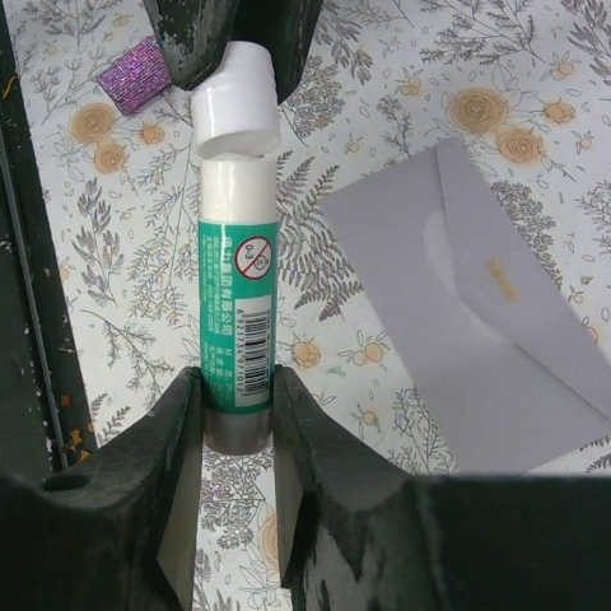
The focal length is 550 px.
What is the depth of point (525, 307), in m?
0.352
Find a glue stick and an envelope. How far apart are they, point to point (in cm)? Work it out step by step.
Glue stick: at (233, 101), depth ~ 11.8 cm
Envelope: at (518, 385), depth ~ 33.9 cm
Gap in the image plane ~ 19.6 cm
Depth gap = 33.9 - 11.8 = 22.1 cm
Distance = sqrt(gap in the image plane**2 + depth gap**2) = sqrt(19.6**2 + 22.1**2) = 29.5 cm
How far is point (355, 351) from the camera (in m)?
0.363
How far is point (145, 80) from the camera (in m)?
0.430
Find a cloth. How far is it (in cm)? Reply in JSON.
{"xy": [605, 98], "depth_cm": 38.6}
